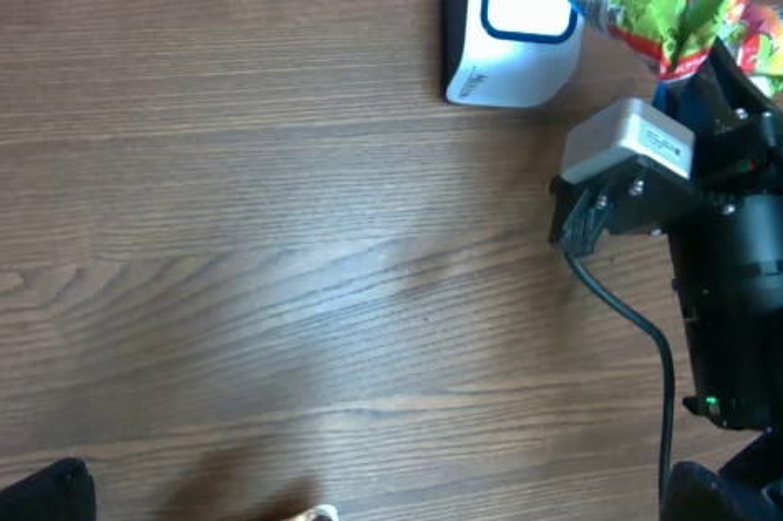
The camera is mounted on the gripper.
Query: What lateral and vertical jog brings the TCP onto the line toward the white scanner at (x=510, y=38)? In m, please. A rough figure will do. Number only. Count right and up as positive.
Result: 0.10, 0.07
